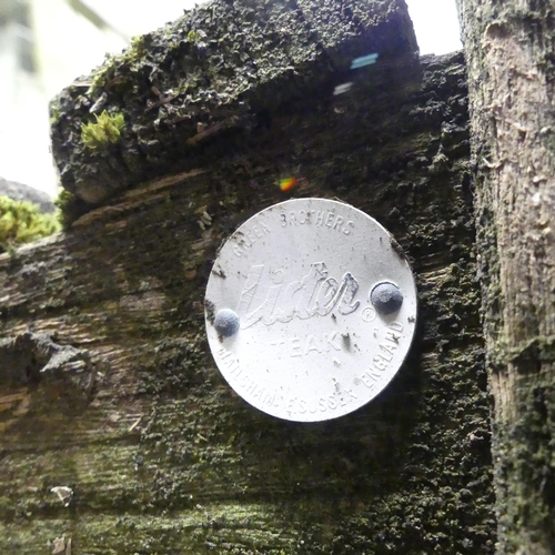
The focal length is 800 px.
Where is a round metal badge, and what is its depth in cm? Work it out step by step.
Pixel: (310, 310)
Opposite edges: (292, 419), (328, 201)
Span in the image = sqrt((328 - 292)^2 + (419 - 201)^2) = 221 px
Physical span: about 3.8 cm
Distance = focal length * physical span / span in the image = 800 * 3.8 / 221 = 13.8 cm
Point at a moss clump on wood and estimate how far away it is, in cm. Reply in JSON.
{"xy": [102, 131], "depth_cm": 16.1}
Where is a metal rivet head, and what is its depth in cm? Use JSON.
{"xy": [386, 298], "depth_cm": 13.1}
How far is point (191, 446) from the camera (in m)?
0.149
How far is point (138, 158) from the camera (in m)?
0.162
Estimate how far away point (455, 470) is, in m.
0.129
